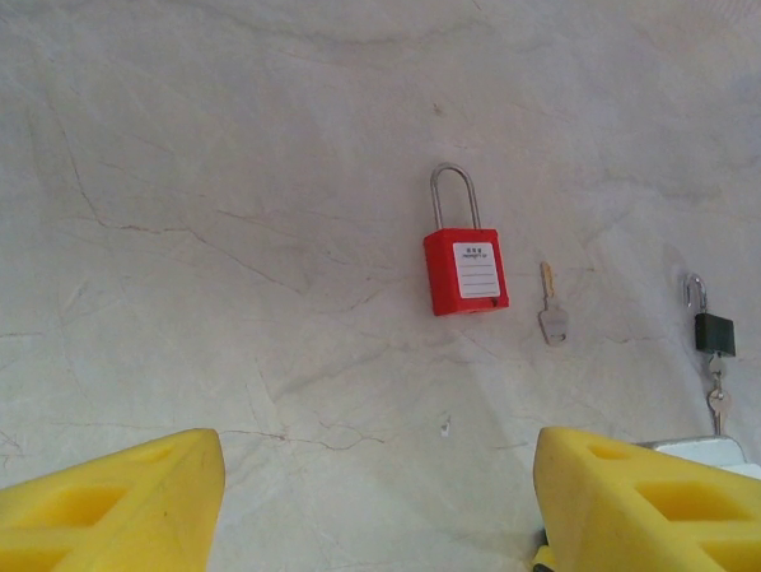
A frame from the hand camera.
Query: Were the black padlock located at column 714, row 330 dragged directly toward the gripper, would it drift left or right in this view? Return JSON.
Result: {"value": "left"}
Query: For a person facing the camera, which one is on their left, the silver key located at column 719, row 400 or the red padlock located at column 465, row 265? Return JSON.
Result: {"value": "the silver key"}
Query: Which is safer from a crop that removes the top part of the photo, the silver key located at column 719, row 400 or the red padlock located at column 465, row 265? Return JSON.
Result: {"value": "the silver key"}
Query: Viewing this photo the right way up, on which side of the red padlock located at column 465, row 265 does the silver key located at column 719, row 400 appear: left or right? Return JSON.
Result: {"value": "right"}
